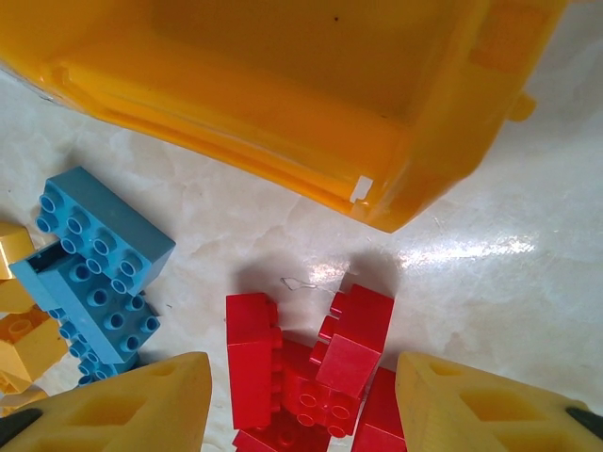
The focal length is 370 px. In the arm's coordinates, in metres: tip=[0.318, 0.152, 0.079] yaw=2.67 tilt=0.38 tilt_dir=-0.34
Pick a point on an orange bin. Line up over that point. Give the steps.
Orange bin: pixel (363, 104)
Spot straight below the gripper: (366, 239)
Offset right in the image ≈ -0.005 m
Offset up in the image ≈ 0.054 m
Image right, in the arm's axes = (cos(yaw), sin(yaw)) = (cos(2.67), sin(2.67)) = (-0.891, 0.454)
Image up, in the arm's axes = (-sin(yaw), cos(yaw)) = (-0.454, -0.891)
Move = offset right · image right + offset up · image up = -0.005 · (-0.891, 0.454) + 0.054 · (-0.454, -0.891) = (-0.020, -0.050) m
New position = tip + move = (0.318, 0.152) + (-0.020, -0.050) = (0.298, 0.102) m
Length of the move = √((-0.020)² + (-0.050)²) = 0.054 m
Lined up before the move (within 0.02 m)? 0.054 ≥ 0.02, so no
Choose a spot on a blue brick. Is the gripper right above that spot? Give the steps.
Blue brick: pixel (97, 226)
Spot straight below the gripper: (366, 239)
Offset right in the image ≈ -0.124 m
Offset up in the image ≈ -0.006 m (as if seen from straight overhead; perspective puts the point's pixel above the landing spot)
Image right, in the arm's axes = (cos(yaw), sin(yaw)) = (cos(2.67), sin(2.67)) = (-0.891, 0.454)
Image up, in the arm's axes = (-sin(yaw), cos(yaw)) = (-0.454, -0.891)
Move = offset right · image right + offset up · image up = -0.124 · (-0.891, 0.454) + (-0.006) · (-0.454, -0.891) = (0.113, -0.051) m
New position = tip + move = (0.318, 0.152) + (0.113, -0.051) = (0.431, 0.101) m
Length of the move = √(0.113² + (-0.051)²) = 0.124 m
Lined up (within 0.02 m)? 0.124 ≥ 0.02, so no
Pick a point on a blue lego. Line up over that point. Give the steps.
Blue lego: pixel (28, 268)
Spot straight below the gripper: (366, 239)
Offset right in the image ≈ -0.167 m
Offset up in the image ≈ -0.034 m
Image right, in the arm's axes = (cos(yaw), sin(yaw)) = (cos(2.67), sin(2.67)) = (-0.891, 0.454)
Image up, in the arm's axes = (-sin(yaw), cos(yaw)) = (-0.454, -0.891)
Move = offset right · image right + offset up · image up = -0.167 · (-0.891, 0.454) + (-0.034) · (-0.454, -0.891) = (0.164, -0.046) m
New position = tip + move = (0.318, 0.152) + (0.164, -0.046) = (0.482, 0.106) m
Length of the move = √(0.164² + (-0.046)²) = 0.170 m
Lined up before the move (within 0.02 m)? 0.170 ≥ 0.02, so no
